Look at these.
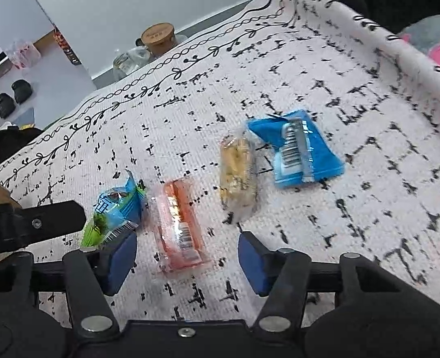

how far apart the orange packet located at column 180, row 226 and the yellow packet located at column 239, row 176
Best guess: 4.5 centimetres.
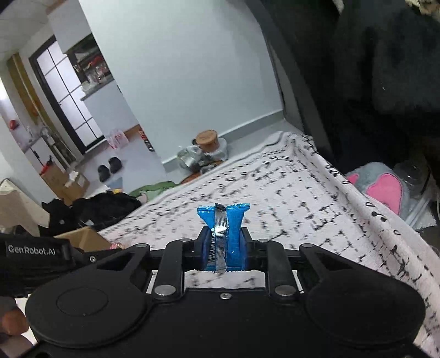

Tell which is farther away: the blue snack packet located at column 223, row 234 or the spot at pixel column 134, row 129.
It's the spot at pixel column 134, row 129.
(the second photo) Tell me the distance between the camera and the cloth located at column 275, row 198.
I'd say 29.1 centimetres.
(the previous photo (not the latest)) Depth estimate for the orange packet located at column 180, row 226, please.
Maybe 17.8 centimetres.
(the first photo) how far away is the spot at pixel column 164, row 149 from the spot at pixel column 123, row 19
That's roughly 110.3 centimetres.
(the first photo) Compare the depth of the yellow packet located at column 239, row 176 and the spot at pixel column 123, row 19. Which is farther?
The spot at pixel column 123, row 19 is more distant.
